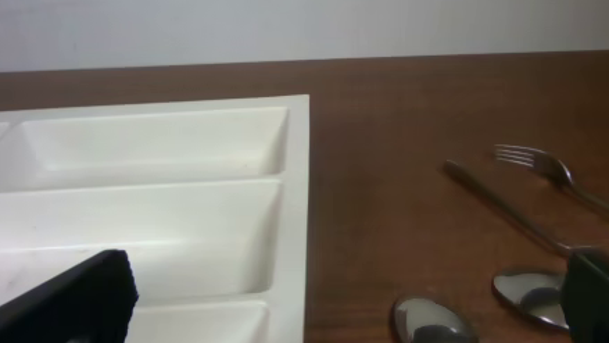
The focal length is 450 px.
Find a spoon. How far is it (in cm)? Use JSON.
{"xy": [437, 336], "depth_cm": 26.3}
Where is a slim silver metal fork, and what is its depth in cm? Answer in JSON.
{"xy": [520, 156], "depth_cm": 41.3}
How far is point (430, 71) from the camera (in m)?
0.577
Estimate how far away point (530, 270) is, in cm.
30.3
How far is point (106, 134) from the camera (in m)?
0.406
